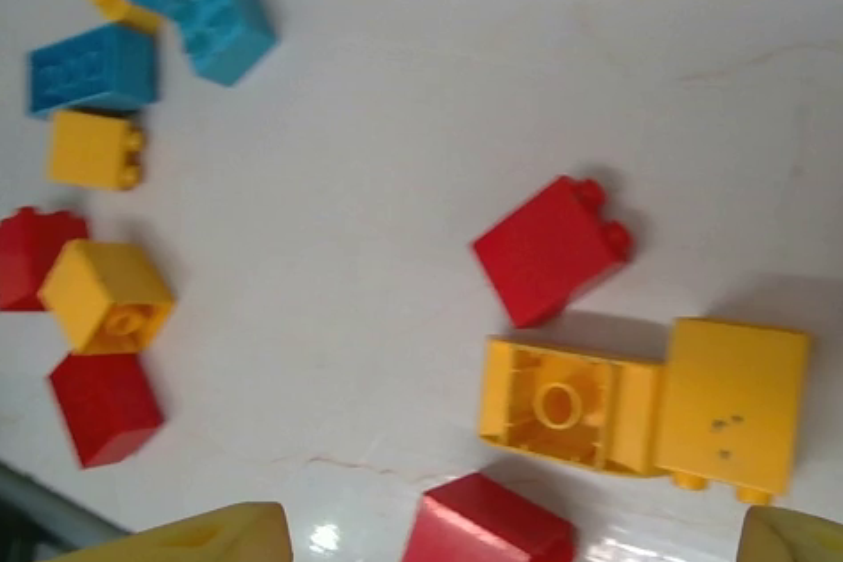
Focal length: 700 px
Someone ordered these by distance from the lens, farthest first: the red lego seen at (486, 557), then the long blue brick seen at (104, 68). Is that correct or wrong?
wrong

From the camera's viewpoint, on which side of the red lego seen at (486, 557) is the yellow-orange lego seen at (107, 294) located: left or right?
left

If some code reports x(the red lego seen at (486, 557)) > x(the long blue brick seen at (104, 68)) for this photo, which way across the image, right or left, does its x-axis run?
right

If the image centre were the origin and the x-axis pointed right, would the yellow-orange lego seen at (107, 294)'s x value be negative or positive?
negative

